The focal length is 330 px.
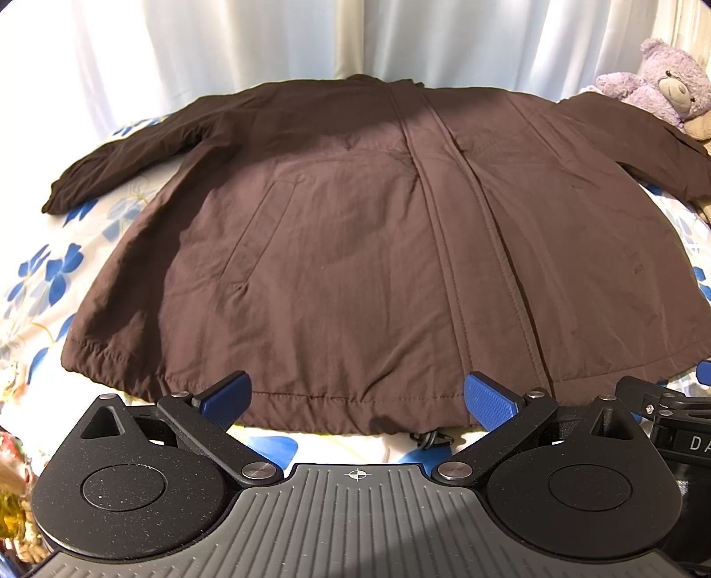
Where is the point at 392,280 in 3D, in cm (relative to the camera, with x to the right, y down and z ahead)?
(2.5, -0.9, 22.1)

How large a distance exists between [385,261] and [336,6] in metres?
0.53

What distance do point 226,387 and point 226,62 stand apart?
25.61 inches

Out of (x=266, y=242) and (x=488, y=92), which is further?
(x=488, y=92)

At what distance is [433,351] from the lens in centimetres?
19.0

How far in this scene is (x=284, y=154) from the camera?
0.30 m

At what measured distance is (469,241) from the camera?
0.771 feet

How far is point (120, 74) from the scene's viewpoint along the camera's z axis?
47.6cm

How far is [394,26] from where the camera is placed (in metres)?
0.50

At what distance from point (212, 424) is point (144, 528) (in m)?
0.04

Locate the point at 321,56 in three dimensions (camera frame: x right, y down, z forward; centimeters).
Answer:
(-6.5, -45.6, 52.2)

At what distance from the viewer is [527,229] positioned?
250mm

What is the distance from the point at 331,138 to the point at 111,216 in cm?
29.9

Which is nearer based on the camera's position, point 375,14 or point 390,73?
point 375,14

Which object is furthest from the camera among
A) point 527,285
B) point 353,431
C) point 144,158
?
point 144,158

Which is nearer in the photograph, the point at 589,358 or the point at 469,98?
the point at 589,358

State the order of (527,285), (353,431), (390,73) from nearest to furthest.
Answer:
1. (353,431)
2. (527,285)
3. (390,73)

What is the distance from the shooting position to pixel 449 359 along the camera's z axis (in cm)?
18.7

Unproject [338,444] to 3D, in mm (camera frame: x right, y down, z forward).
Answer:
(-10, 84, 173)

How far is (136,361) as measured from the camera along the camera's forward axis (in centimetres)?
17.6

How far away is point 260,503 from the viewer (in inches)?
1.99

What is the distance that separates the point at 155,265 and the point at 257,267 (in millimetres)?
81

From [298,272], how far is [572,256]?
8.65 inches
